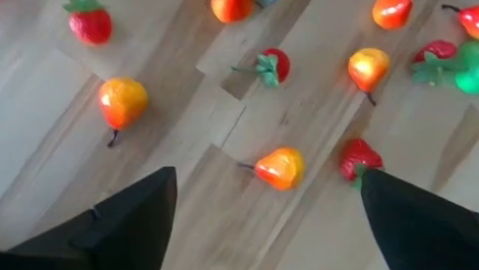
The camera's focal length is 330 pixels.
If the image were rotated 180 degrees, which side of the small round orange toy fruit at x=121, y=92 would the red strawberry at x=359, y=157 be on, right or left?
left
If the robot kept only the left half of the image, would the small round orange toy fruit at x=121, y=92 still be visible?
yes
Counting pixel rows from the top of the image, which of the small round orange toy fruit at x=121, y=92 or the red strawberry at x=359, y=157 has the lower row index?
the small round orange toy fruit
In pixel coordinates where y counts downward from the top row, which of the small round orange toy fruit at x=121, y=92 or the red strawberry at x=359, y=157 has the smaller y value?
the small round orange toy fruit
